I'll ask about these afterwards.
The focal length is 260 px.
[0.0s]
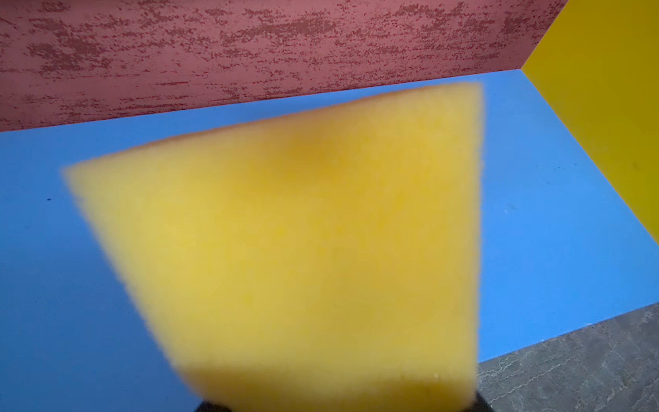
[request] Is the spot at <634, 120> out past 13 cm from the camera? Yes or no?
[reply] yes
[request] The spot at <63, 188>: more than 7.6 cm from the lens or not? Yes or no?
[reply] yes
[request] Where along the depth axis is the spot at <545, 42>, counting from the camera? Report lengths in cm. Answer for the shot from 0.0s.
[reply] The spot at <545, 42> has a depth from the camera of 21.7 cm.
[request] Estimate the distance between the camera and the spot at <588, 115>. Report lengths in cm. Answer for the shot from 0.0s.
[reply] The depth of the spot at <588, 115> is 19.6 cm.
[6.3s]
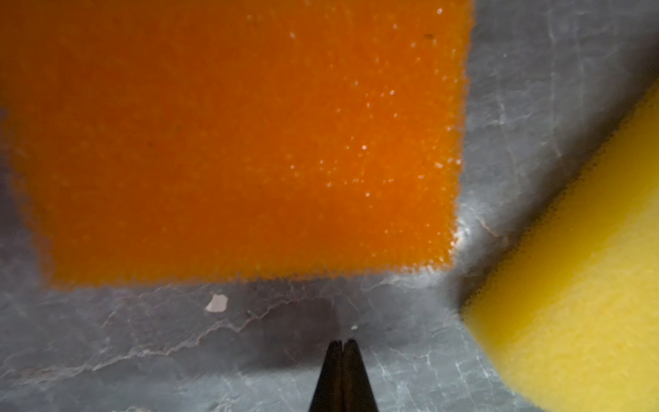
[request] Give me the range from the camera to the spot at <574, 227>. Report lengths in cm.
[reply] The spot at <574, 227> lies at roughly 7.8 cm from the camera.
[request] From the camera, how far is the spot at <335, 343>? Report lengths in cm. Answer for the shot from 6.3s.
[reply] From the lens, the spot at <335, 343> is about 9.0 cm away.
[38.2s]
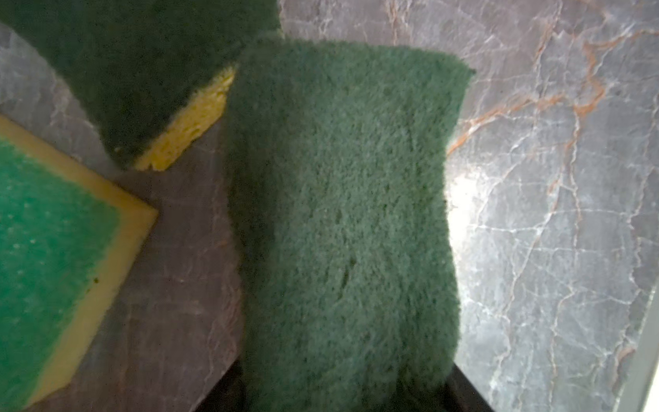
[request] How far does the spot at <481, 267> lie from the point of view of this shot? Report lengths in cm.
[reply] The distance between the lens and the spot at <481, 267> is 9.6 cm.
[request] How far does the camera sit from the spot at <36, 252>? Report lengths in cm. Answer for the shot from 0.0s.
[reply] Seen from the camera, the spot at <36, 252> lies at a depth of 15.7 cm.
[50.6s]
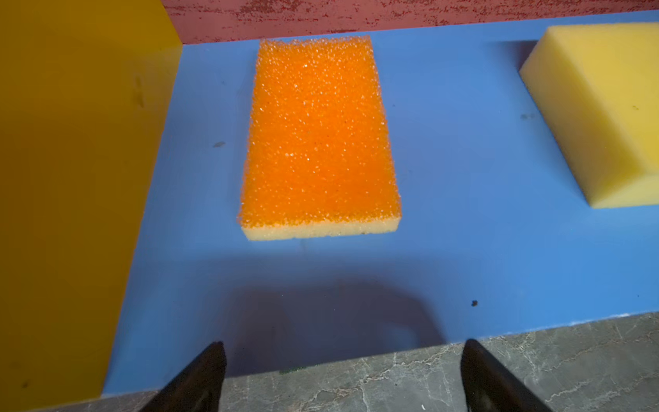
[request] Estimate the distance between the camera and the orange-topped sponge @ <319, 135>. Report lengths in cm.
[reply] The orange-topped sponge @ <319, 135> has a depth from the camera of 12.6 cm.
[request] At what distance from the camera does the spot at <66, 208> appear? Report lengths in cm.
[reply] Measured from the camera, the spot at <66, 208> is 9.7 cm away.
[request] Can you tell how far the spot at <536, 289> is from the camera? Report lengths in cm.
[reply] The spot at <536, 289> sits 11.2 cm from the camera.
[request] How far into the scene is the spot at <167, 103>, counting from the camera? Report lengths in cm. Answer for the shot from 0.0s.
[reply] Relative to the camera, the spot at <167, 103> sits at a depth of 35.9 cm.
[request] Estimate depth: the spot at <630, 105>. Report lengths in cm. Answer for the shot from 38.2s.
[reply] The z-distance from the camera to the spot at <630, 105> is 9.3 cm.
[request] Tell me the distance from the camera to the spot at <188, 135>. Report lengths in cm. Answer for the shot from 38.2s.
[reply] The camera is separated from the spot at <188, 135> by 9.4 cm.
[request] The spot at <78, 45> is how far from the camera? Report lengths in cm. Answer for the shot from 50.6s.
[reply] Measured from the camera, the spot at <78, 45> is 11.0 cm away.
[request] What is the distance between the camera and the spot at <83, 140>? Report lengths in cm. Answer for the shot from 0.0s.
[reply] The estimated depth of the spot at <83, 140> from the camera is 19.2 cm.
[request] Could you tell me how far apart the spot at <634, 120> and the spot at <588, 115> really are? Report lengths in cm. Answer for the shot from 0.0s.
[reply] The spot at <588, 115> lies at a distance from the spot at <634, 120> of about 3.0 cm.
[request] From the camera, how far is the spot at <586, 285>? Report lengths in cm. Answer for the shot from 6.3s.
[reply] From where the picture was taken, the spot at <586, 285> is about 7.2 cm away.
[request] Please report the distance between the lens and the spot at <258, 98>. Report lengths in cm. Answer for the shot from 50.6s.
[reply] The spot at <258, 98> has a depth from the camera of 14.0 cm.
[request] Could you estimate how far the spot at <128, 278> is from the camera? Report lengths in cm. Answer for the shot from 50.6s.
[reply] The estimated depth of the spot at <128, 278> from the camera is 12.1 cm.
